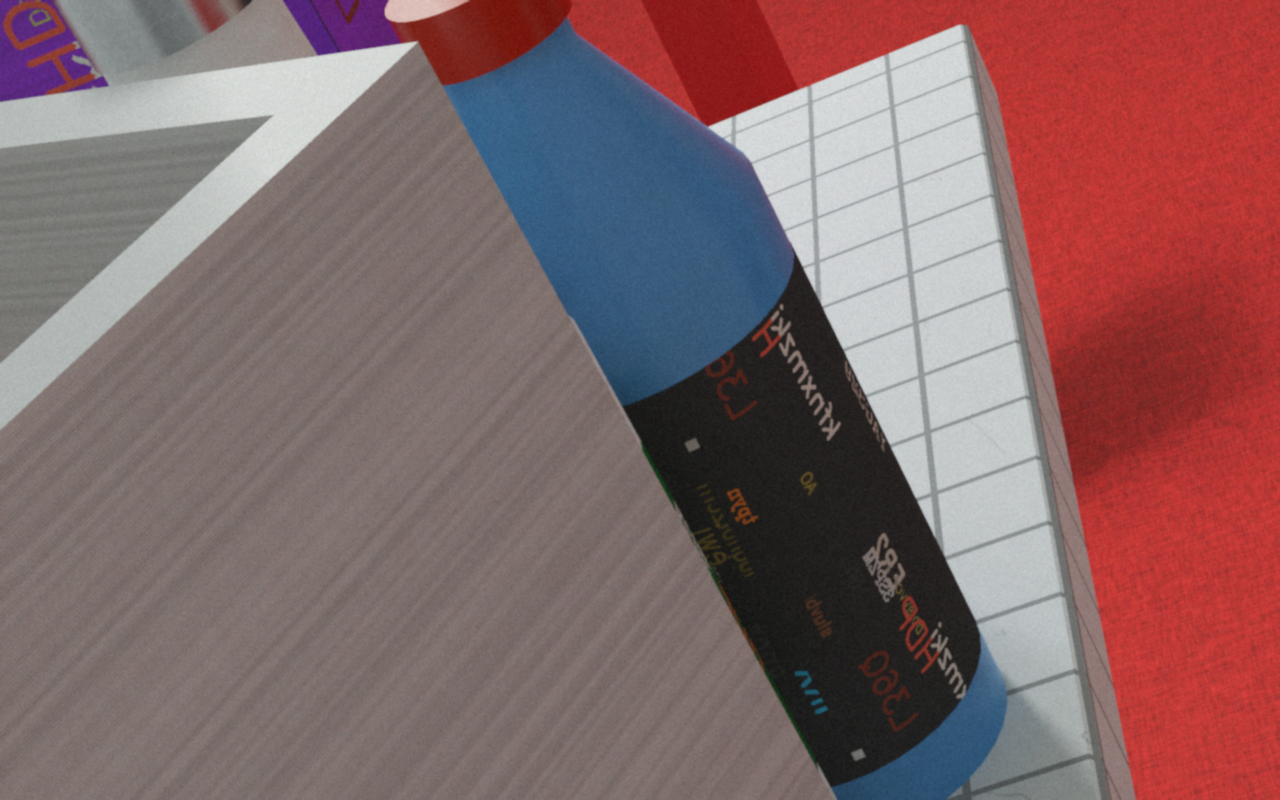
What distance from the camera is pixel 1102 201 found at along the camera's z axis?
229.5cm

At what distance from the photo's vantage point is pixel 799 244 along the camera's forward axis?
0.71 meters

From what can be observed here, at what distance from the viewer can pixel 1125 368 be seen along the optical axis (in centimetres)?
205.1

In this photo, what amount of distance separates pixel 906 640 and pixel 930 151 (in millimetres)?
277

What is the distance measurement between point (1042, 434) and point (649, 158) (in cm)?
18.3

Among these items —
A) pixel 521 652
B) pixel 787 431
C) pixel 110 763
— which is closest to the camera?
pixel 110 763

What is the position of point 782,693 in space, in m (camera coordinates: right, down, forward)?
(0.027, 0.056, 0.471)

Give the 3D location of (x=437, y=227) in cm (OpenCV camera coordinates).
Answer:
(-2.4, -2.1, 29.7)

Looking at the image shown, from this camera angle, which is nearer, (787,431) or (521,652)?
(521,652)

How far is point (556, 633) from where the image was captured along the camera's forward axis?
312mm

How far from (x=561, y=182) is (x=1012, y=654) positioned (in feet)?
0.51

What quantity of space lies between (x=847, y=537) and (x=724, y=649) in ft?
0.42

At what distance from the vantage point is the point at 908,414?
0.61 metres

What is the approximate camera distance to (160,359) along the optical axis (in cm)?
26.7

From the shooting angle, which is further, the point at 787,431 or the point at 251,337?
the point at 787,431

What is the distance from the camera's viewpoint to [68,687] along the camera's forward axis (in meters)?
0.26

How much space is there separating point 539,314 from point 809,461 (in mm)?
151

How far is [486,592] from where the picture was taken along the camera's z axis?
11.93 inches

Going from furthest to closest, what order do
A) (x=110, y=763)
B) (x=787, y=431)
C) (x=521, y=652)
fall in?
1. (x=787, y=431)
2. (x=521, y=652)
3. (x=110, y=763)

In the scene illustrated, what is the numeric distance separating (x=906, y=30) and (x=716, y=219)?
2426mm

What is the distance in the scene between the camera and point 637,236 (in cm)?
42.9

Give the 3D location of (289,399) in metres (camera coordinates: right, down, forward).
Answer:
(-0.040, 0.000, 0.281)
